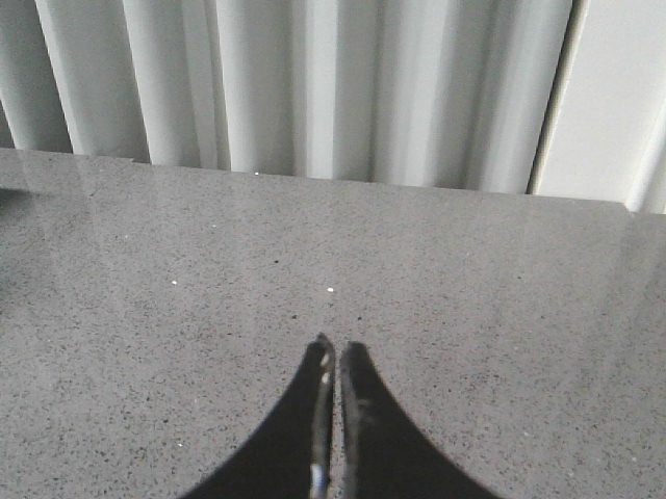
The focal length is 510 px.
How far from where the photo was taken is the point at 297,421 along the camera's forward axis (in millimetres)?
80

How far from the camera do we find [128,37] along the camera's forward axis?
677mm

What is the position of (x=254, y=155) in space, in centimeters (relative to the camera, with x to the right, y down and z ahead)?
(-11.8, -11.9, 72.7)

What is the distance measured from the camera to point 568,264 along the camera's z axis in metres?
0.547

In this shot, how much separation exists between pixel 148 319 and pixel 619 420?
38.9 cm

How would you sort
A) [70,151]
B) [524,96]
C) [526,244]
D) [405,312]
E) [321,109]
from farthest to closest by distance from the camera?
[70,151], [321,109], [524,96], [526,244], [405,312]

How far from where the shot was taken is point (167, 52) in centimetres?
67.8

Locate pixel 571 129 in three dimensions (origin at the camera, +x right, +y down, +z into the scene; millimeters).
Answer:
(290, -135, 634)

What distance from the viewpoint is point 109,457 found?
13.46 inches

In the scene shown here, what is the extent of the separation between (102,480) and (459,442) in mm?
237

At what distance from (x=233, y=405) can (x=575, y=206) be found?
1.644 feet

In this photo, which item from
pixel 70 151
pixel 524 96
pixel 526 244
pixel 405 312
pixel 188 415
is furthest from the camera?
pixel 70 151

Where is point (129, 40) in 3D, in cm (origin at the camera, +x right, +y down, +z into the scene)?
(-26.9, -25.8, 66.7)

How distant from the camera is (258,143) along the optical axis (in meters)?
0.719

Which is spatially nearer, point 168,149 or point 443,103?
point 443,103

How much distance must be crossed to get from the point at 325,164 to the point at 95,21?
355 mm

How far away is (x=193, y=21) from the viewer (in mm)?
650

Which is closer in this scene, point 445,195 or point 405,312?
point 405,312

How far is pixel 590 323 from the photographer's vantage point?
466 mm

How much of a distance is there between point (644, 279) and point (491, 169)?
23.7 centimetres

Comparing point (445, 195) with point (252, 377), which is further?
point (445, 195)

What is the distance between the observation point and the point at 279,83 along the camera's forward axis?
0.681m

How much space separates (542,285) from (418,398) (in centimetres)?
20.5
